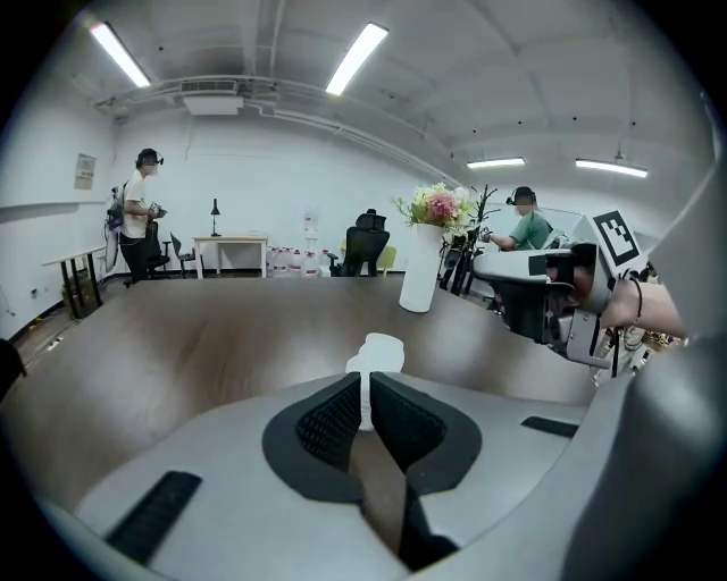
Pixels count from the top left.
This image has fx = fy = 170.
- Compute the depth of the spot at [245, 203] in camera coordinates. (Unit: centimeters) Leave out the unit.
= 233.9
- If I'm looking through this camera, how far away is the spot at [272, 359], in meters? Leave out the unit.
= 0.223
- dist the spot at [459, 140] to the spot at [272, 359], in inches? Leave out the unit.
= 198.2
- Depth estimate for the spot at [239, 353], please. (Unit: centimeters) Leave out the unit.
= 21.6
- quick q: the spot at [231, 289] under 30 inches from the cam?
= Yes
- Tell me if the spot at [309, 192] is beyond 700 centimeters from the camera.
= No
